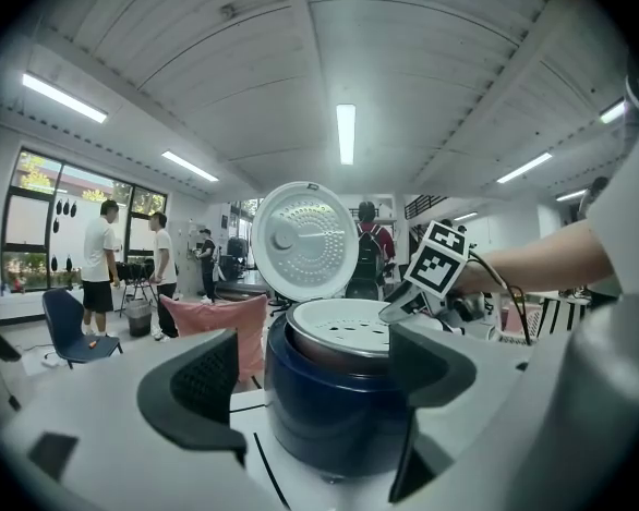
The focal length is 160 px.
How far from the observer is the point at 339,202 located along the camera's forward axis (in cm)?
40.2

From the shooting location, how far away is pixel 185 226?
3.232 metres

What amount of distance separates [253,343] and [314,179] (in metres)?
3.446

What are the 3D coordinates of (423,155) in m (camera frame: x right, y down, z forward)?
(1.844, -1.751, 2.334)

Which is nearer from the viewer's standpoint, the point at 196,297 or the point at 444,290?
the point at 444,290

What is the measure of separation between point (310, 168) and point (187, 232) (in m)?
3.232

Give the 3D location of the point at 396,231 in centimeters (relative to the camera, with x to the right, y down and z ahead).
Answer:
(173.3, -53.3, 349.0)

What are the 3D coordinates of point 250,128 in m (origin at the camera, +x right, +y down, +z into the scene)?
(-0.969, -1.789, 1.837)

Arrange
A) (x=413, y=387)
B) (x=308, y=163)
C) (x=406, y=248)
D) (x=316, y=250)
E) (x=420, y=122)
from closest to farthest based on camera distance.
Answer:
(x=413, y=387) < (x=316, y=250) < (x=420, y=122) < (x=308, y=163) < (x=406, y=248)

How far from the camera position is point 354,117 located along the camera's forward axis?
1381 millimetres

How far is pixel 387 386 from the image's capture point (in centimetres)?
12.9

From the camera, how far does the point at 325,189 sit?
37.8 cm

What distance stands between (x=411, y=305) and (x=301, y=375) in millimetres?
205

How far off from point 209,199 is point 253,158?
7.485 ft

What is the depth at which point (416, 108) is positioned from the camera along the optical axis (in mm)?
1391

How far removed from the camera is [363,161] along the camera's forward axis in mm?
2740

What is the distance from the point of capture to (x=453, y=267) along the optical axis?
18.4 cm

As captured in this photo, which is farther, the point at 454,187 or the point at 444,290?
the point at 454,187

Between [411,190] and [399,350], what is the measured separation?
433.8cm

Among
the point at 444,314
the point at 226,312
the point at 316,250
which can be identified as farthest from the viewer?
the point at 226,312

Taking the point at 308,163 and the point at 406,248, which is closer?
the point at 308,163

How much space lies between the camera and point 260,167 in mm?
2956

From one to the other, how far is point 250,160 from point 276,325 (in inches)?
131.11
